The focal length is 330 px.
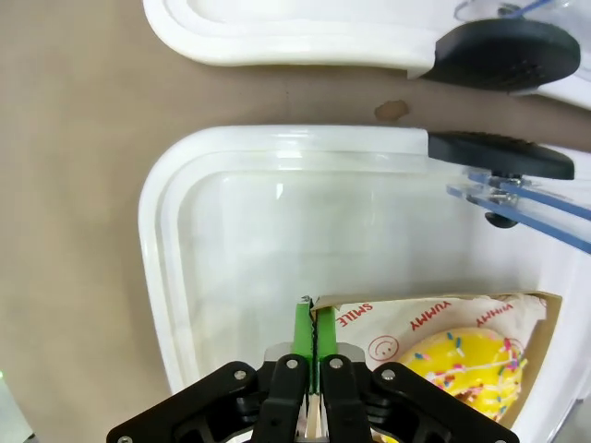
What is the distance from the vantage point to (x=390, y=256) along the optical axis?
164 mm

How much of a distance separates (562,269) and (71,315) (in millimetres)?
330

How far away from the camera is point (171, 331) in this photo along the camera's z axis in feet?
0.519

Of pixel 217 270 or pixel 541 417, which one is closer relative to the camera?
pixel 217 270

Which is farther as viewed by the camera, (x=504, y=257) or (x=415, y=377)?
(x=504, y=257)

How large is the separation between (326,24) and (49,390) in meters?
0.347

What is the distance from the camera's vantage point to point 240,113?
0.501 ft

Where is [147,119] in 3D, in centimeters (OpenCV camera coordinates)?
(-7.7, -5.7, 15.5)

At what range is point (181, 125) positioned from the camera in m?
0.155

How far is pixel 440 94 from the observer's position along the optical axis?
14.5 cm

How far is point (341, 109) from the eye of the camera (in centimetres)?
15.0

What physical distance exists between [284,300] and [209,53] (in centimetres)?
12.4

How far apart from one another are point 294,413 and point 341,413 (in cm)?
1.2

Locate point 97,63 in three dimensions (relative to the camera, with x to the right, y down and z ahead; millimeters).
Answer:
(-111, -93, 147)

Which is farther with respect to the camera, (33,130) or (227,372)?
(33,130)

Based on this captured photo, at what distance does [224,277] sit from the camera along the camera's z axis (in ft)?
0.557

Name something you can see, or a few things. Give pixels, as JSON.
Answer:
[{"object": "raised clear lid", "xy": [516, 197]}]

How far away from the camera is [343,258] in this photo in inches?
6.48
